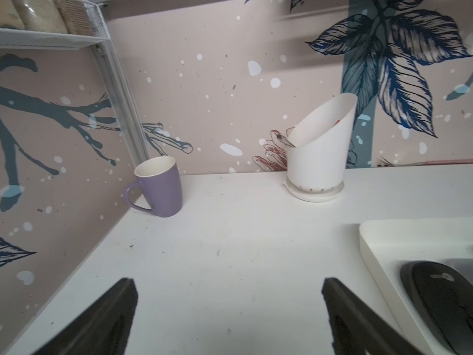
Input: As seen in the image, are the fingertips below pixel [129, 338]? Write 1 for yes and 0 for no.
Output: 0
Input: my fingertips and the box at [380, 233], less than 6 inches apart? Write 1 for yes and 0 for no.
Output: 0
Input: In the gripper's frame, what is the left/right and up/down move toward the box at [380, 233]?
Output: 8.7 inches to the right, 4.7 inches down
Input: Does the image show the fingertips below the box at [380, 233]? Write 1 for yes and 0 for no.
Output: 1
